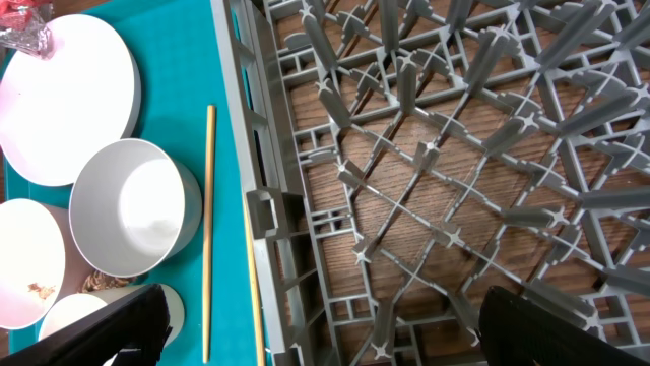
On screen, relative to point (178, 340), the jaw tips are higher.
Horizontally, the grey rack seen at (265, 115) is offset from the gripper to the left.
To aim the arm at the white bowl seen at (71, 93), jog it 28.5 centimetres left and 0.9 centimetres up.
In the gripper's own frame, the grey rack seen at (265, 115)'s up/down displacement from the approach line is 1.2 centimetres up.
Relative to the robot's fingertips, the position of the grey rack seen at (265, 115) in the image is higher.
